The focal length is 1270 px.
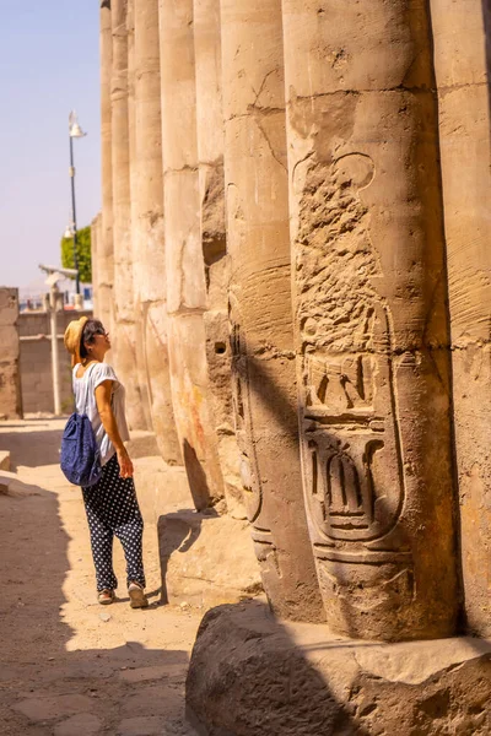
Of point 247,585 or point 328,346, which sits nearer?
point 328,346

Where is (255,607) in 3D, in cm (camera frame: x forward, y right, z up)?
(489, 4, -92)

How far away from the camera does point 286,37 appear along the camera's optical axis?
448 cm

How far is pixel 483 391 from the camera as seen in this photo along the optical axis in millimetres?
4184

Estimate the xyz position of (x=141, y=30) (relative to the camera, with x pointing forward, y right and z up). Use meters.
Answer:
(11.03, -0.90, 2.94)

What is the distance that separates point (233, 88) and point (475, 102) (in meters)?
1.07

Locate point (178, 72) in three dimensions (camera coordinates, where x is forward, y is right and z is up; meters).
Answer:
(8.95, -0.47, 2.08)

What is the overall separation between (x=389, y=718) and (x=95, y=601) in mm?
3533

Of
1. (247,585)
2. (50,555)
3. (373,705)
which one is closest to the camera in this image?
(373,705)

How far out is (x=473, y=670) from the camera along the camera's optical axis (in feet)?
13.5

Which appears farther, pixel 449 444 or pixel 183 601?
pixel 183 601

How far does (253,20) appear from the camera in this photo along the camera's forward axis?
4785 millimetres

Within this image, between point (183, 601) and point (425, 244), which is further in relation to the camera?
point (183, 601)

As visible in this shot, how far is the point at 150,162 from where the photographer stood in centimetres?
1121

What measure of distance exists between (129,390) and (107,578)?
6.24 meters

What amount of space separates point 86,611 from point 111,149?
9.93 metres

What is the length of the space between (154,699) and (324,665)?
1169 mm

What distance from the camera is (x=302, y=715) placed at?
414 centimetres

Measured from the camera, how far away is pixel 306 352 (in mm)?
4418

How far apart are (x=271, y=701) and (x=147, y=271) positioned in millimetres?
7465

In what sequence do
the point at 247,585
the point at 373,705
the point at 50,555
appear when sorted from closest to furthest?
the point at 373,705, the point at 247,585, the point at 50,555

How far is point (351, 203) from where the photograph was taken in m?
4.29

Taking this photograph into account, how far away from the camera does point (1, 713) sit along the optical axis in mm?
4996
